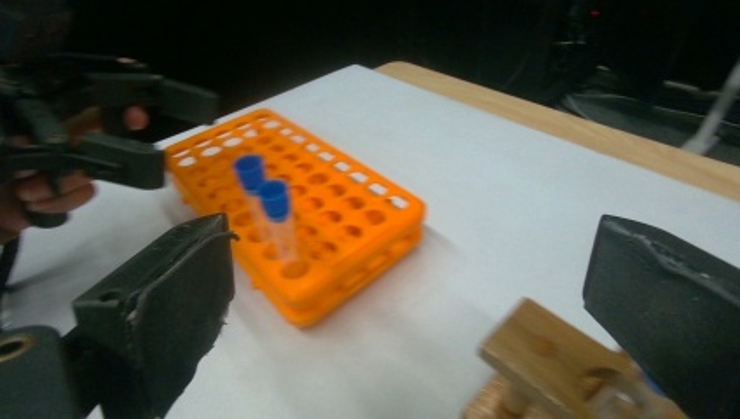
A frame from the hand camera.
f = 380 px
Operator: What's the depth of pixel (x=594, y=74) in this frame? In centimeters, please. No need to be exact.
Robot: I'd say 188 centimeters.
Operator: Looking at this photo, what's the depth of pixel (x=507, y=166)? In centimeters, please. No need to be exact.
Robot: Looks like 38 centimeters.
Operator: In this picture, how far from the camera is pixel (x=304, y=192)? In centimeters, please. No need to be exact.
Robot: Looks like 30 centimeters.
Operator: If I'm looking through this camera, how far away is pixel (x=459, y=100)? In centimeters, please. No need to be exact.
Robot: I'd say 54 centimeters.
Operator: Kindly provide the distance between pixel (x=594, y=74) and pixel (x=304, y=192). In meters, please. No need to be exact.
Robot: Approximately 2.08 meters.
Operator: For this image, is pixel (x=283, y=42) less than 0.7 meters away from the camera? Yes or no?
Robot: no
